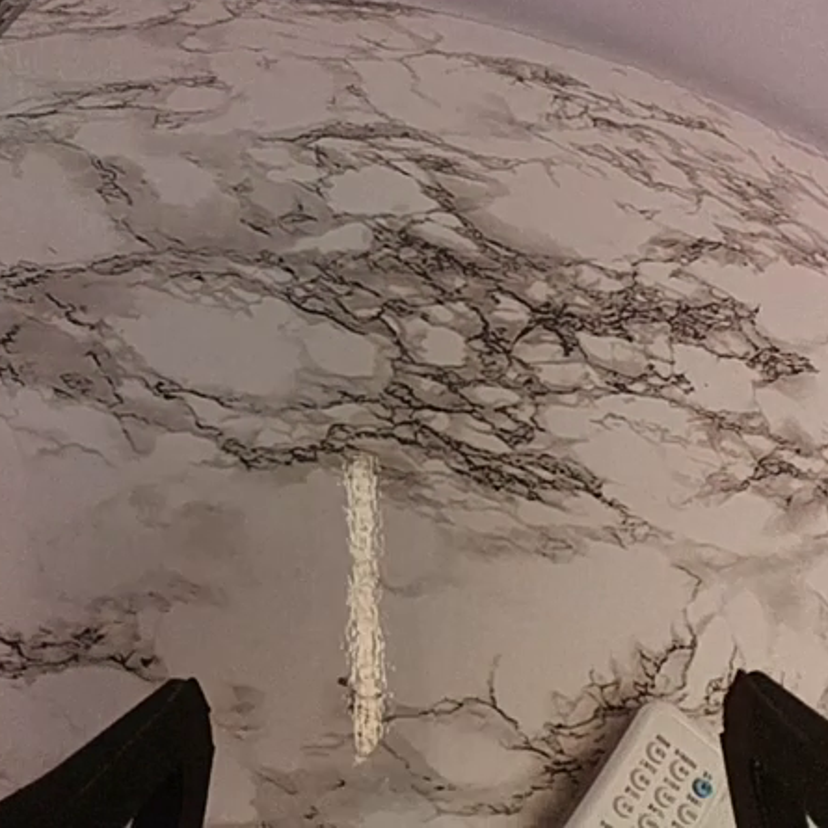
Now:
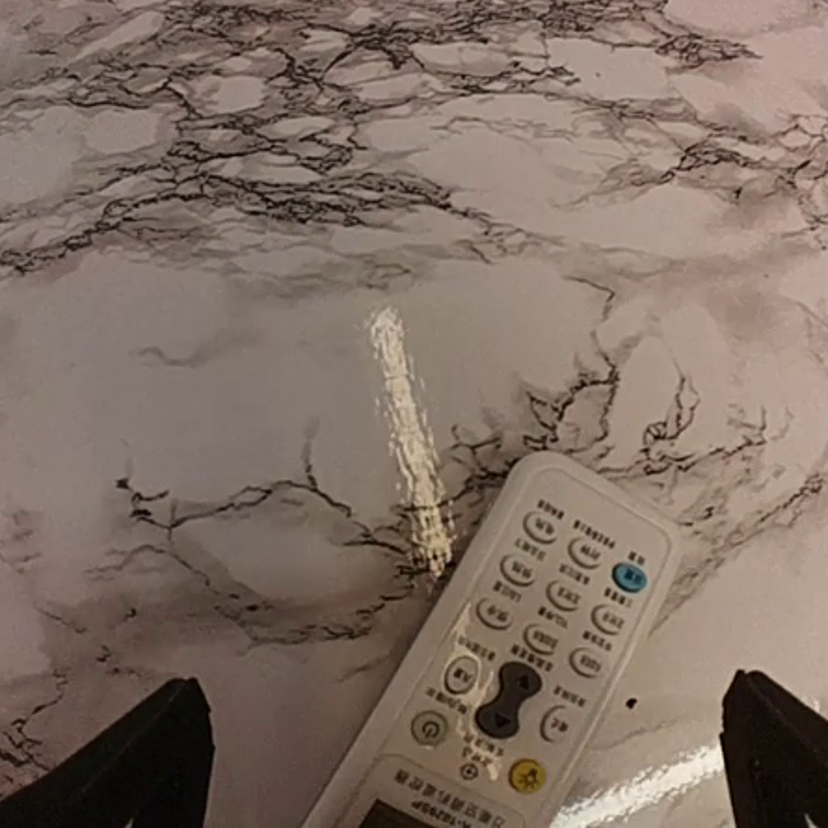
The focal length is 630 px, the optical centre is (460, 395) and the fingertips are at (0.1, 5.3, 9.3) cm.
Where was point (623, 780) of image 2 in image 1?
out of view
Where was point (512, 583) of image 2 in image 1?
[636, 788]
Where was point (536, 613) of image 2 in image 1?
[647, 807]
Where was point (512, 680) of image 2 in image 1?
out of view
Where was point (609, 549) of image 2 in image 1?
[693, 769]
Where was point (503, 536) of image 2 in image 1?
[632, 757]
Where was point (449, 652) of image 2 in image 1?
out of view
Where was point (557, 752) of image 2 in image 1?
out of view
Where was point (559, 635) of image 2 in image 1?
[659, 822]
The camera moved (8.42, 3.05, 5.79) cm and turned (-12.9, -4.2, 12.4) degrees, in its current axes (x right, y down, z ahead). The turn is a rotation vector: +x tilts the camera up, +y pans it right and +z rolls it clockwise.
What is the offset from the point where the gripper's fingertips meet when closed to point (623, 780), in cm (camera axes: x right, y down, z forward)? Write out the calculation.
Match in image 1: out of view, so can't triangulate
Depth ≈ 14.5 cm
Right of the camera ≈ 4.4 cm
Down from the camera ≈ 10.4 cm
Offset = (right, down, depth) - fingertips = (4.4, 10.4, 14.5) - (0.1, 5.3, 9.3) = (4.3, 5.1, 5.2) cm
Is that point where the fingertips would close? no
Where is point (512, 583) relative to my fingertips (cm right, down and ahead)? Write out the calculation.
Match in image 1: (636, 788)
Lens distortion: too large to triangulate
Depth ≈ 14.2 cm
Right of the camera ≈ 1.2 cm
Down from the camera ≈ 4.4 cm
Offset = (right, down, depth) - fingertips = (1.2, 4.4, 14.2) - (0.1, 5.3, 9.3) = (1.1, -0.9, 4.9) cm
Is that point where the fingertips would close? no
